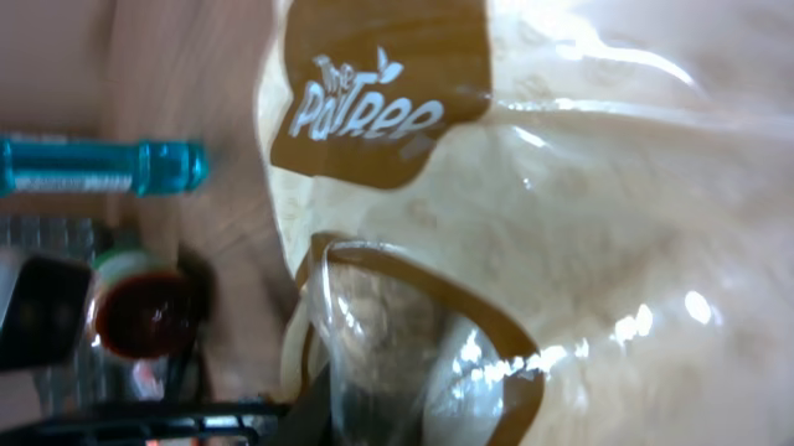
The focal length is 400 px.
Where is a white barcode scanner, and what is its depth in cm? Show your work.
Position in the image: (45, 283)
Opposite edges: (45, 255), (45, 364)
Size in the image = 364 − 255 = 109 px
Real size ≈ 4.2 cm
Distance from the camera = focal length × real size / size in the image = 400 × 4.2 / 109 = 15.4 cm
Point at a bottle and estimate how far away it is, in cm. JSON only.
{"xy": [47, 165], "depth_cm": 24.1}
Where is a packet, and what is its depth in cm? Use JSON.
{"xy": [527, 156], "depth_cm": 8.5}
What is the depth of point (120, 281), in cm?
24.9
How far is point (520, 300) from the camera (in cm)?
8.2
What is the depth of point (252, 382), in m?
0.22
